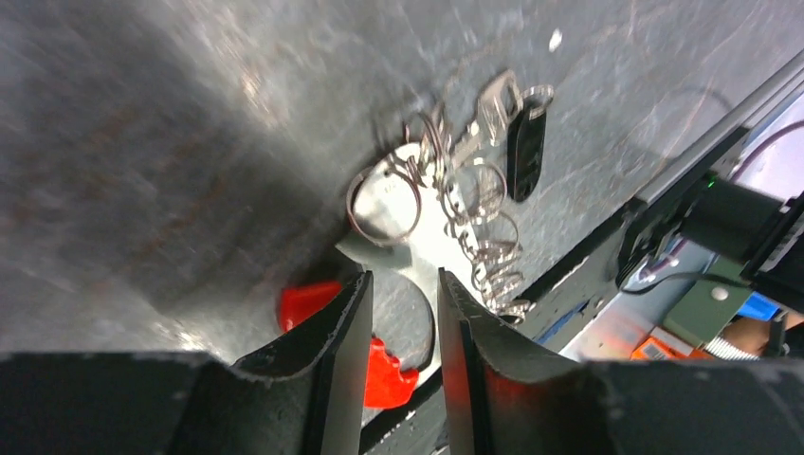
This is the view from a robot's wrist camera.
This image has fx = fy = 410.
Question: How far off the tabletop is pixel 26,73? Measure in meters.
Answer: about 0.000 metres

